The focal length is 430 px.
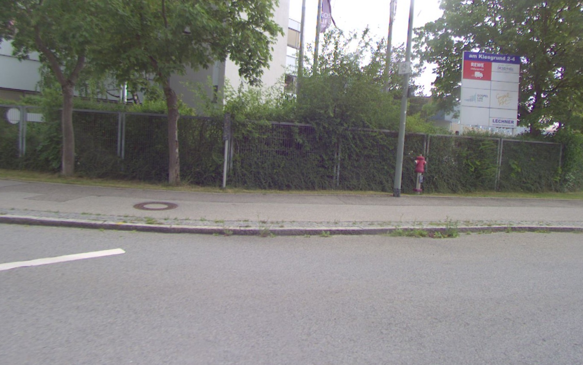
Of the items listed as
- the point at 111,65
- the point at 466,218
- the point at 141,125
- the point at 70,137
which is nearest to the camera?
the point at 466,218

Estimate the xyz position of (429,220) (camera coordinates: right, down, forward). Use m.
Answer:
(2.59, 0.69, 8.03)

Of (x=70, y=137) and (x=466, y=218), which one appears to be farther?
(x=70, y=137)

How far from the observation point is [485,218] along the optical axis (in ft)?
27.7

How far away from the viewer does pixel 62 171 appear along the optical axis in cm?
1058

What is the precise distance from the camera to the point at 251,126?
10633 mm

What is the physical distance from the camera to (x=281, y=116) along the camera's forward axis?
1090cm

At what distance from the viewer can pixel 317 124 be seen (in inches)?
435

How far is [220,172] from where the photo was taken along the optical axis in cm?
1058

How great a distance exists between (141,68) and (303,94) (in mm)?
4294

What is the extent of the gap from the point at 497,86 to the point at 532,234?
8206 millimetres

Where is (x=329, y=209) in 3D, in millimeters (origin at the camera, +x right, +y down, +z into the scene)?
(750, 499, 8396)

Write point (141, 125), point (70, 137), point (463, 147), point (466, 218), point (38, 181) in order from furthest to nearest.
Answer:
1. point (463, 147)
2. point (141, 125)
3. point (70, 137)
4. point (38, 181)
5. point (466, 218)

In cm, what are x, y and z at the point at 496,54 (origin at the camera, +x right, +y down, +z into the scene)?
(696, -418, 1415)

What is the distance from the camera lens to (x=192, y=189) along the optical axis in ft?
31.7

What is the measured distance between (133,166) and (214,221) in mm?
5053

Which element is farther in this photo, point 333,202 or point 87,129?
point 87,129

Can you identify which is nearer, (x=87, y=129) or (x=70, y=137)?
(x=70, y=137)

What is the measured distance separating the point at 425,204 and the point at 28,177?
30.3ft

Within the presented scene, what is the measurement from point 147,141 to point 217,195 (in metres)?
3.15

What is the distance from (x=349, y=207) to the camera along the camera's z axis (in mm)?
8669

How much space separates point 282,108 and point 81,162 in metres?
5.37

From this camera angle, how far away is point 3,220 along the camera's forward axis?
6608 mm
